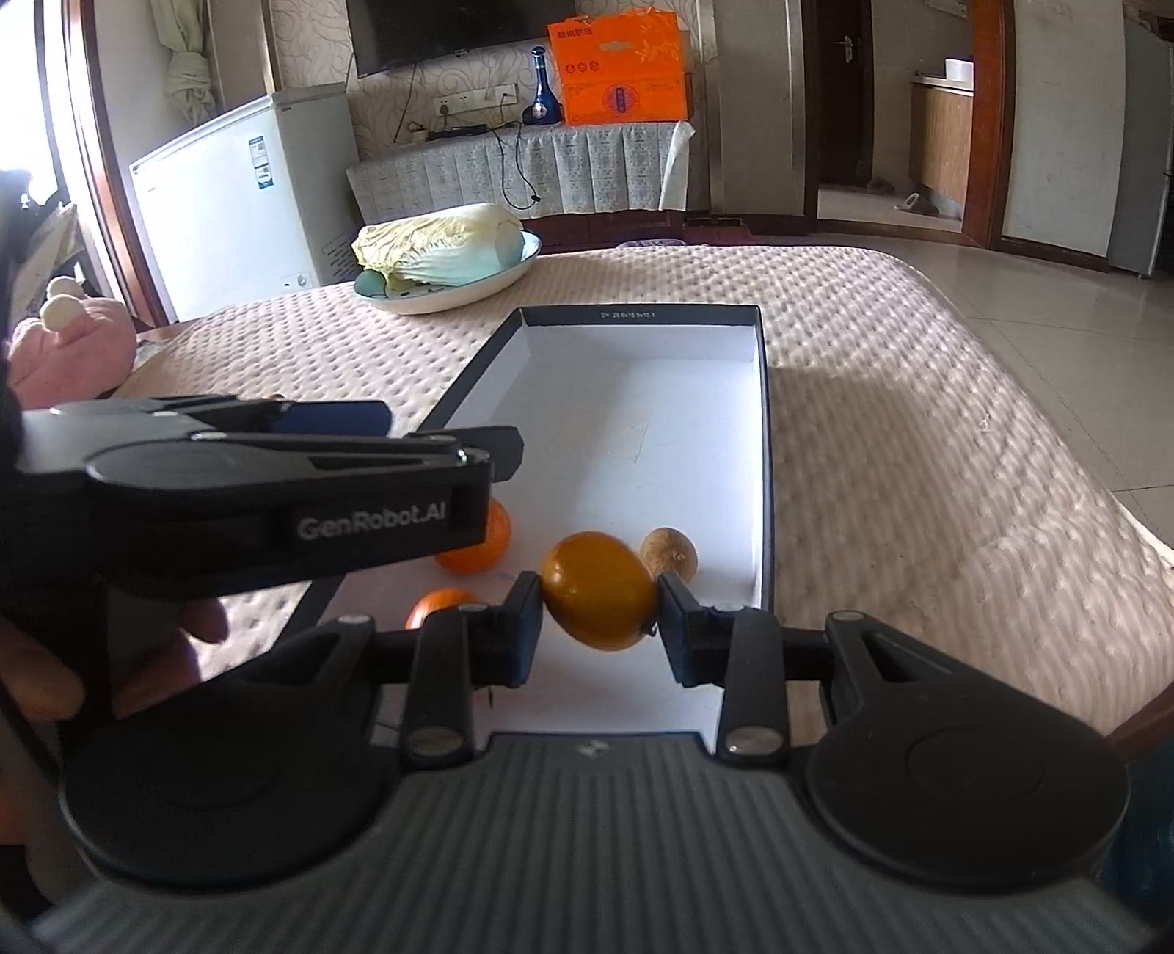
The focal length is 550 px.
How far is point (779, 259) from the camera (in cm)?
52.7
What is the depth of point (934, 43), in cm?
210.9
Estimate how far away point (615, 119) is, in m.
1.503
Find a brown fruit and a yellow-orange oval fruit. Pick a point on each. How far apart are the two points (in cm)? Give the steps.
Brown fruit: pixel (666, 548), depth: about 20.9 cm
Yellow-orange oval fruit: pixel (596, 588), depth: about 12.8 cm
Gap across the image: about 2.8 cm
Depth gap = 20.9 - 12.8 = 8.1 cm
Straight-line distance = sqrt(gap across the image^2 + depth gap^2) = sqrt(2.8^2 + 8.1^2) = 8.6 cm
